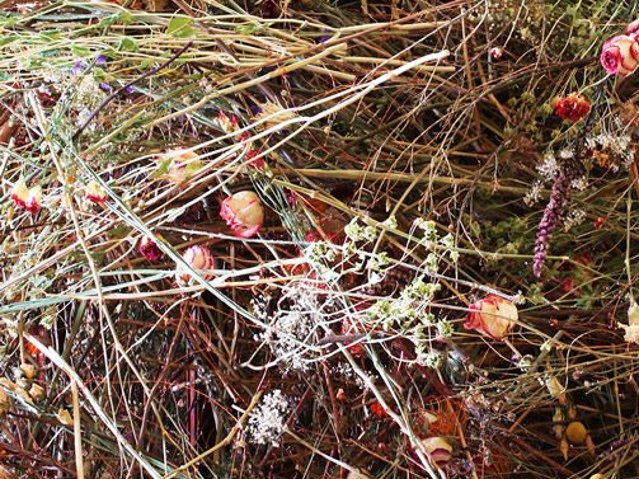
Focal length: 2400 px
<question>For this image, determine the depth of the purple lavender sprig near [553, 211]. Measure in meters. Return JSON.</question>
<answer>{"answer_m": 2.12}</answer>
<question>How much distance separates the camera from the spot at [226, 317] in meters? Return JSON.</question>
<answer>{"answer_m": 2.21}</answer>
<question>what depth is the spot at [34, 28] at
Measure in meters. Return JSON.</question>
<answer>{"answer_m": 2.24}</answer>
